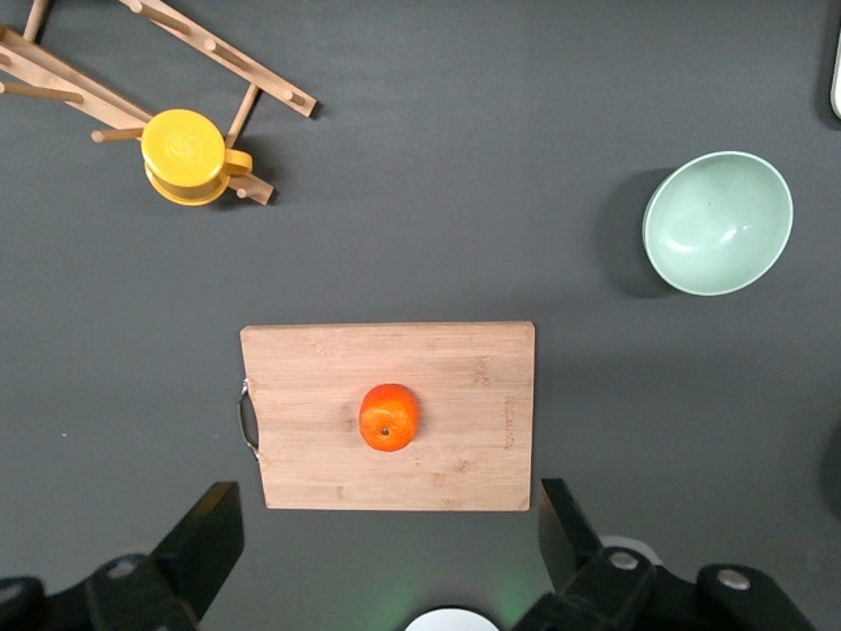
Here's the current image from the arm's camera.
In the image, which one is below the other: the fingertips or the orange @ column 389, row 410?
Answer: the fingertips
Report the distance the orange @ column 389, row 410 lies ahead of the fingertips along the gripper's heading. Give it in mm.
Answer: 368 mm
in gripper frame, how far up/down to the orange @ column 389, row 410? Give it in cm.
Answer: 6.5 cm down
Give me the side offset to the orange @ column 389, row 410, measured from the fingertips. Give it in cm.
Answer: 2.7 cm left
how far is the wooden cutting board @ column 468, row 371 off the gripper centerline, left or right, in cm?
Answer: 5.9 cm right
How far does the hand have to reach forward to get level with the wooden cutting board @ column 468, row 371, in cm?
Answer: 40.8 cm
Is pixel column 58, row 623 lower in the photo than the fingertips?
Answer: yes
